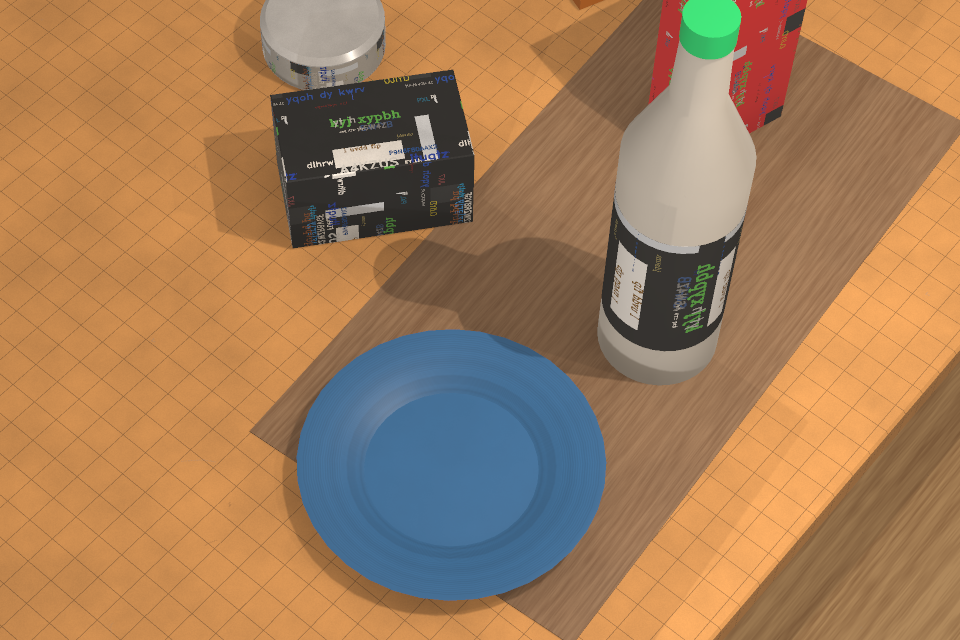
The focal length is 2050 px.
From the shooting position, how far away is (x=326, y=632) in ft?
3.878

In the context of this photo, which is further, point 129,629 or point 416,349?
point 416,349

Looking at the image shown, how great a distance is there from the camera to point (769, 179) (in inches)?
53.78

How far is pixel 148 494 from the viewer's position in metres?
1.229

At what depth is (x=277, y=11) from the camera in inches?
54.83

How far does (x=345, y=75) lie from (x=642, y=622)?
1.425 feet

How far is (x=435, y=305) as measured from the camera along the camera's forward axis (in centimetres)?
130.6

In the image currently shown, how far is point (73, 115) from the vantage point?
1.385m

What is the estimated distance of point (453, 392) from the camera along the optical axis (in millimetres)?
1266

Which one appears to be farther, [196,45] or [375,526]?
[196,45]

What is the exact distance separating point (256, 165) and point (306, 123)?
0.085m

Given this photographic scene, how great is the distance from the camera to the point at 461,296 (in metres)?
1.310

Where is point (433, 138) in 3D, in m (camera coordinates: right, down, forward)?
(-0.029, -0.114, 1.288)

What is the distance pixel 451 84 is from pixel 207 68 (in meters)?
0.196

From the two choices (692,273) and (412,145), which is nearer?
(692,273)

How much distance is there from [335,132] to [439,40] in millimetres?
170

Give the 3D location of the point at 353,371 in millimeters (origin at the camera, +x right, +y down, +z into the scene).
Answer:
(-78, 32, 1261)

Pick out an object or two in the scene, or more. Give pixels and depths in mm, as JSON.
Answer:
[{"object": "bottle", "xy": [678, 210], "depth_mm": 1123}, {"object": "plate", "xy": [451, 464], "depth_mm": 1238}]
